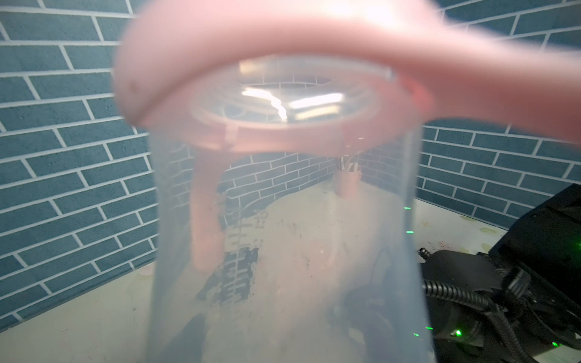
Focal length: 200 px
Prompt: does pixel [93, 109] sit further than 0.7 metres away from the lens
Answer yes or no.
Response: no

